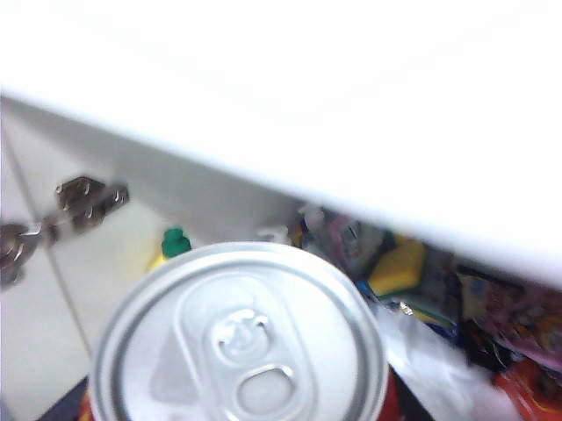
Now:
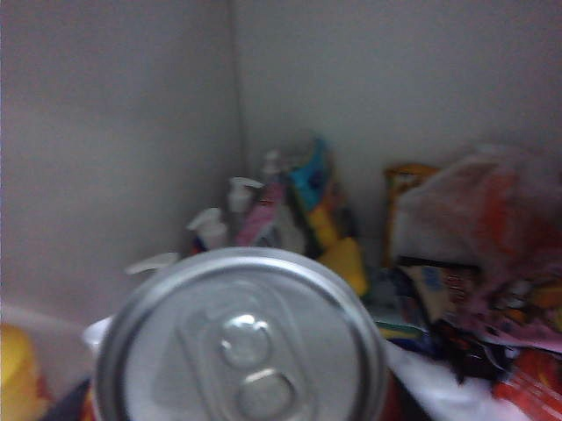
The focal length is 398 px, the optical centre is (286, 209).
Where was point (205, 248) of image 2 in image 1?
[308, 229]
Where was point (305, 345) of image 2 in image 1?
moved
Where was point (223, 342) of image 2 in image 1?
moved
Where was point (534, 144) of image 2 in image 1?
out of view
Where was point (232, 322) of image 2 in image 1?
moved
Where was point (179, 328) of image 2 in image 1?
moved
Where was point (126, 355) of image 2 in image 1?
on the gripper
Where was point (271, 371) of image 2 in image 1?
moved
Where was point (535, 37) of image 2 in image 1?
out of view
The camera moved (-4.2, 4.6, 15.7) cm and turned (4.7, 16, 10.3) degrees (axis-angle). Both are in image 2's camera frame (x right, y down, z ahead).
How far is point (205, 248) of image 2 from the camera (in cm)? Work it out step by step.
In image 1: (308, 229)
Lens distortion: small
Corrected for the turn = (308, 229) rotated by (-4.7, -16, -10.3) degrees = (202, 269)
Shift in y = 269 - 248 = 21 px
Pixels from centre = 269 - 209 = 60 px
Depth = (focal length * move down - pixels from centre * move ahead) / shift = (398 * 4.6 - 60 * 15.7) / 21 = (1830.8 - 942) / 21 = 888.8 / 21 = 42.3 cm
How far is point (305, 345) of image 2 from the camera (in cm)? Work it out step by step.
In image 1: it moved, so can't triangulate
Estimated depth ~ 8.5 cm
